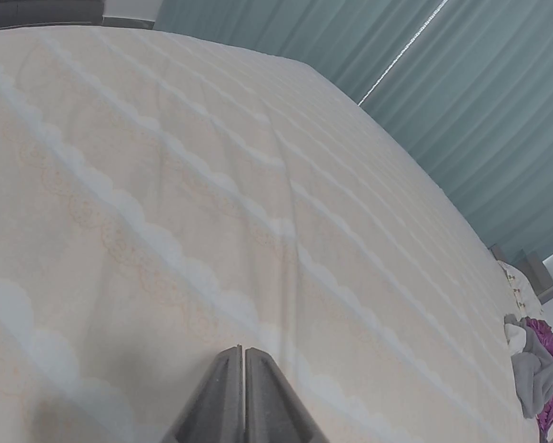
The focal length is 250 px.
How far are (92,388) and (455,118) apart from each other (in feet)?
5.584

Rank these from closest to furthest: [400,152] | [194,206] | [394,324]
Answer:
[194,206], [394,324], [400,152]

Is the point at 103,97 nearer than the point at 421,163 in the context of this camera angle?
Yes

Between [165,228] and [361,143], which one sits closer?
[165,228]

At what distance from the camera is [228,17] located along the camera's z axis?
54.98 inches

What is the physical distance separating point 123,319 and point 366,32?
166.3 centimetres

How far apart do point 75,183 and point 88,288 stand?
66 millimetres

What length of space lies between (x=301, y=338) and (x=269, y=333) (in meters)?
0.023

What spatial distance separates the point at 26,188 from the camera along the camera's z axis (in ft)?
0.300

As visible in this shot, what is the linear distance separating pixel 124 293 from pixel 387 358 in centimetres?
19.5

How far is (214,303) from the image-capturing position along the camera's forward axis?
0.124m

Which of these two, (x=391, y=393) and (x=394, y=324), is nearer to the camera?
(x=391, y=393)

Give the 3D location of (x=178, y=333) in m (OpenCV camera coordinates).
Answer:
(-0.045, 0.053, 0.104)

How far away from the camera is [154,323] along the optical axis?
10.0 cm

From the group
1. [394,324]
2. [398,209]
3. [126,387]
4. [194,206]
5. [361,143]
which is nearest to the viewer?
[126,387]

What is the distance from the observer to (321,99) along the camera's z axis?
25.83 inches

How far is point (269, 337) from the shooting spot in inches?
5.16

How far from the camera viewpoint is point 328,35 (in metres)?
1.251

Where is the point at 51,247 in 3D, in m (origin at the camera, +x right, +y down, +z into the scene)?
(-0.105, 0.012, 0.087)

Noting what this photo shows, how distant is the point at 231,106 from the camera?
291 millimetres

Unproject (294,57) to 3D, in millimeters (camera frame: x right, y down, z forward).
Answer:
(134, -1016, 1376)

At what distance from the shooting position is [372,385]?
0.502ft

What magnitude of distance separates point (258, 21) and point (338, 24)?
51.9 centimetres
